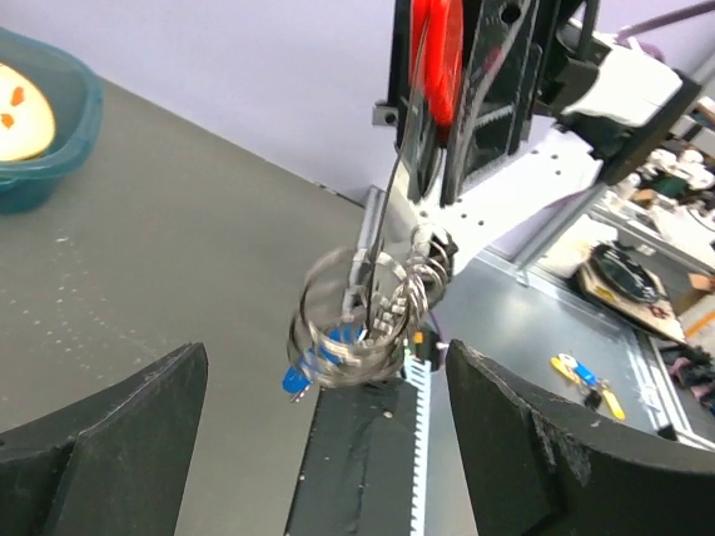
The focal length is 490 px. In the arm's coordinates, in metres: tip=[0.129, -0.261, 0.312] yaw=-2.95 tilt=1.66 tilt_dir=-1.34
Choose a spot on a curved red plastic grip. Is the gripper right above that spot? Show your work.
Curved red plastic grip: at (437, 14)
Going straight down, the gripper lands: below the picture
Gap right in the picture ≈ 0.013 m
Gap up in the picture ≈ 0.105 m
Picture right, in the arm's axes = (cos(yaw), sin(yaw)) = (cos(-2.95), sin(-2.95)) = (-0.982, -0.190)
Picture up, in the arm's axes = (-sin(yaw), cos(yaw)) = (0.190, -0.982)
Move = gap right * picture right + gap up * picture up = 0.013 * (-0.982, -0.190) + 0.105 * (0.190, -0.982) = (0.007, -0.106) m
New position = tip + move = (0.129, -0.261) + (0.007, -0.106) = (0.136, -0.367) m
Distance to move = sqrt(0.007^2 + (-0.106)^2) = 0.106 m
Lined up (within 0.02 m)? 0.106 >= 0.02, so no
